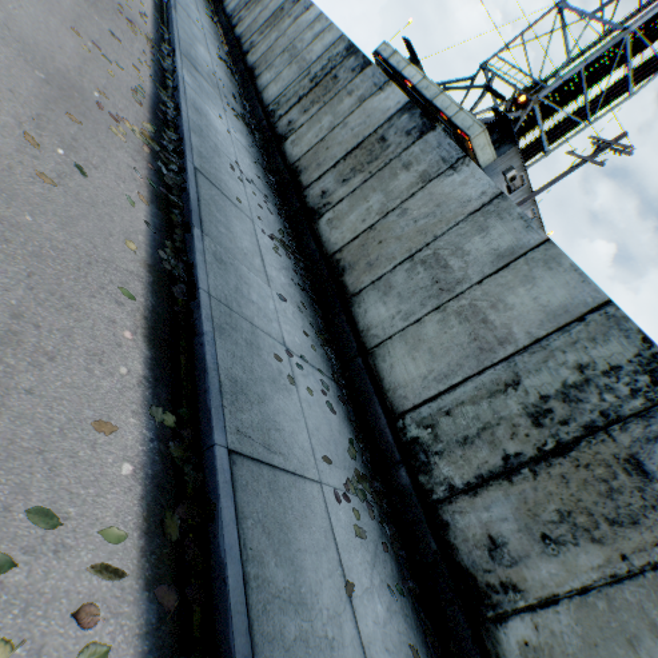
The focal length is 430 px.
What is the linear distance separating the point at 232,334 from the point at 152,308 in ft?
2.92

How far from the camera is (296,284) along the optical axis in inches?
295

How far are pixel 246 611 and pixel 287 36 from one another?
54.9 feet

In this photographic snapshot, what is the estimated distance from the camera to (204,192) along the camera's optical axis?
6.20 metres

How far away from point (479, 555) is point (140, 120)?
719 cm

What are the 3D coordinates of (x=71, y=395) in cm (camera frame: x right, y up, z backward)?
(-165, -43, -262)

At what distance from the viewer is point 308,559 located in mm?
3392

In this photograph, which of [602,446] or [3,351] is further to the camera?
[602,446]

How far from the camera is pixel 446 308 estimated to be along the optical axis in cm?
627

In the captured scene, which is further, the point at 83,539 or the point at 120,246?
the point at 120,246

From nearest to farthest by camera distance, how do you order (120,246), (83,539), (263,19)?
1. (83,539)
2. (120,246)
3. (263,19)

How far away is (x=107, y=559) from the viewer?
7.27 ft

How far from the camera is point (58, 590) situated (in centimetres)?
193

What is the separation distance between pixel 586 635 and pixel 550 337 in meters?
3.04

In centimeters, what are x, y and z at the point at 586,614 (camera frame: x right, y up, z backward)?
(233, -261, -390)

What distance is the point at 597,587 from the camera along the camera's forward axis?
13.0 feet

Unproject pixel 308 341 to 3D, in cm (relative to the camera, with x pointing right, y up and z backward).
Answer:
(-32, -19, -638)

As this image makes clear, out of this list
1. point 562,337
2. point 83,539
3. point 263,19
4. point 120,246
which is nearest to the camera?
point 83,539

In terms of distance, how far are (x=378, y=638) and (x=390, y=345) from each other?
383cm

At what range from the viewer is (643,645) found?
363 cm

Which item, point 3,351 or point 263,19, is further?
point 263,19

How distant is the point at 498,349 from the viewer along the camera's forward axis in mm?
5562

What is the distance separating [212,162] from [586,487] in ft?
23.2
